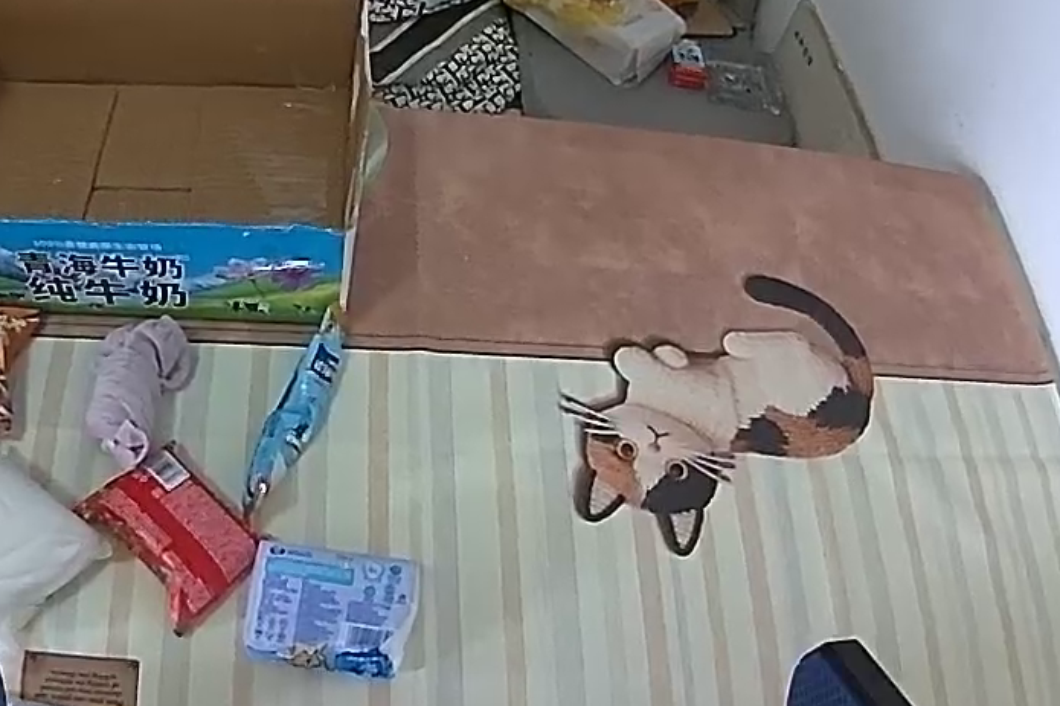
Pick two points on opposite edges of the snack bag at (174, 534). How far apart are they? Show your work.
Actual size: about 9.9 cm
Opposite edges: (125, 474), (226, 597)
Size in pixels = sqrt((226 - 125)^2 + (597 - 474)^2) = 159 px
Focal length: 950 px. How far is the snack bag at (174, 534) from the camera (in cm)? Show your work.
Depth = focal length * actual size / size in pixels = 950 * 9.9 / 159 = 59.2 cm
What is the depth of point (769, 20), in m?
1.368
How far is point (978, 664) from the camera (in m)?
0.598
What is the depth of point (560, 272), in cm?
73.2
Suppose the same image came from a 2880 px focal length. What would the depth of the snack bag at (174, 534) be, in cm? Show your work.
Depth = focal length * actual size / size in pixels = 2880 * 9.9 / 159 = 179.3 cm
